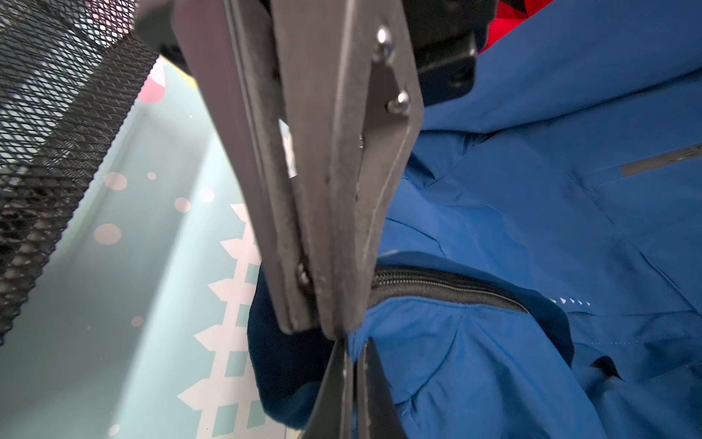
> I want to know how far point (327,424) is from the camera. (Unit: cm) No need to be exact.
6 centimeters.
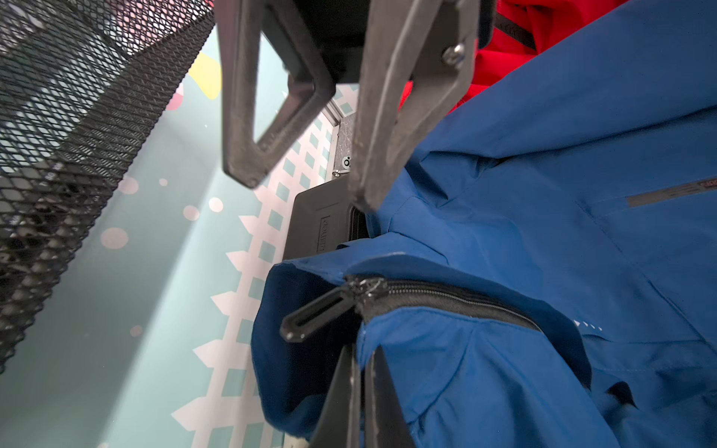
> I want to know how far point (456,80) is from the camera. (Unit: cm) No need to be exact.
9 centimeters.
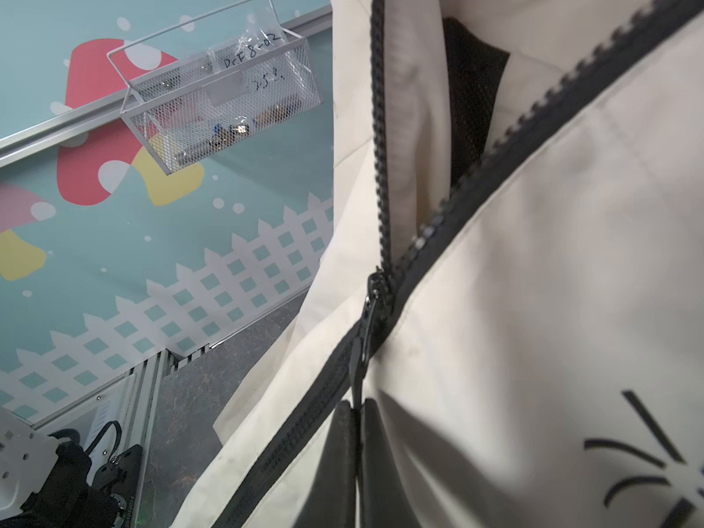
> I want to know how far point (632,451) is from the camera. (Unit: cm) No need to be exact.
7 centimeters.
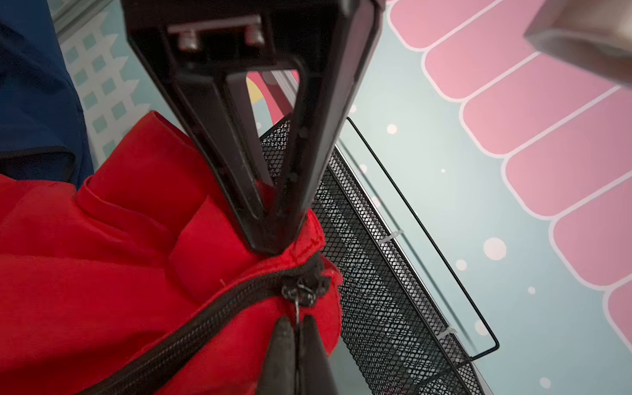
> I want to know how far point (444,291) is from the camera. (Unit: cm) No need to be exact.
48 centimeters.
